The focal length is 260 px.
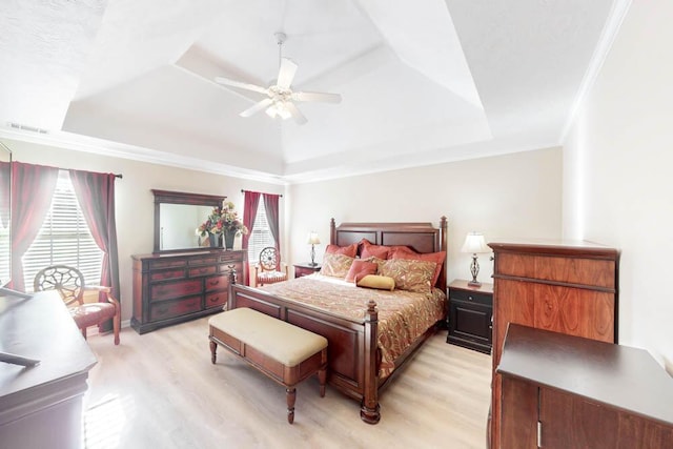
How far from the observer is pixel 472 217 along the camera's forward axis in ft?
12.2

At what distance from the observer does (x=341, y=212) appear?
5.12 m

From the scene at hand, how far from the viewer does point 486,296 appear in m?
3.09

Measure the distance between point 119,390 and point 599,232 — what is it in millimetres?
3905

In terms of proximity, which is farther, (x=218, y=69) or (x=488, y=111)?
(x=218, y=69)

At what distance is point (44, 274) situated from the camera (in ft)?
10.1

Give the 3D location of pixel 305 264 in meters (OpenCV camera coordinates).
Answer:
(-0.63, 0.81, 5.25)

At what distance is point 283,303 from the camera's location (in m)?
2.71

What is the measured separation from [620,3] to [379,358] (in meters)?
2.50

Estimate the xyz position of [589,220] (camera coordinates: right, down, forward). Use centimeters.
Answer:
(178, -3, 182)

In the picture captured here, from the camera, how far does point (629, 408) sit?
1.98 feet

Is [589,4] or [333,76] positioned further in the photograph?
[333,76]

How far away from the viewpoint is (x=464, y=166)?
3791 millimetres

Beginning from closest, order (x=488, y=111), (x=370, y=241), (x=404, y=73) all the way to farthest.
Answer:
(x=488, y=111) < (x=404, y=73) < (x=370, y=241)

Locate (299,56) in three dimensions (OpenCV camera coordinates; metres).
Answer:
(-0.41, -1.86, 2.87)

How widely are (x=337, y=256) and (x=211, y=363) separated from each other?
2.26 meters

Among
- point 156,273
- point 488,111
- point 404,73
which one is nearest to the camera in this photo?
point 488,111

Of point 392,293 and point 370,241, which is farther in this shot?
point 370,241

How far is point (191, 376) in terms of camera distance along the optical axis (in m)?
2.56

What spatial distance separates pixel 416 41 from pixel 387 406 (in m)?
2.99

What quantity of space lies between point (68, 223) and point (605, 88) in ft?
17.7

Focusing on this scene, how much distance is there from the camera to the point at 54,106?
2287mm

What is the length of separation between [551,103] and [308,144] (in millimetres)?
3342
